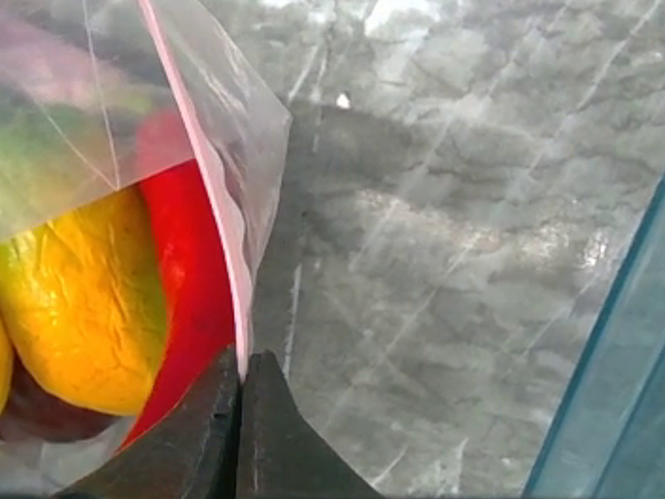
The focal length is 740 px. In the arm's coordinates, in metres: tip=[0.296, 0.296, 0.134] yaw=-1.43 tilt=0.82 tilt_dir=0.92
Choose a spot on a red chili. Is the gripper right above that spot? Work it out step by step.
Red chili: pixel (167, 203)
Where the gripper would land: (479, 237)
Error right in the image: about -0.073 m
Error up in the image: about 0.013 m
Image right, in the arm's axes = (cos(yaw), sin(yaw)) = (cos(-1.43), sin(-1.43)) = (0.140, -0.990)
Image up, in the arm's axes = (-sin(yaw), cos(yaw)) = (0.990, 0.140)
Move = error right * image right + error up * image up = -0.073 * (0.140, -0.990) + 0.013 * (0.990, 0.140) = (0.003, 0.074) m
Target = tip + move = (0.296, 0.296) + (0.003, 0.074) = (0.299, 0.370) m
Distance to move = sqrt(0.003^2 + 0.074^2) = 0.074 m
Lined up (within 0.02 m)? 0.074 >= 0.02, so no
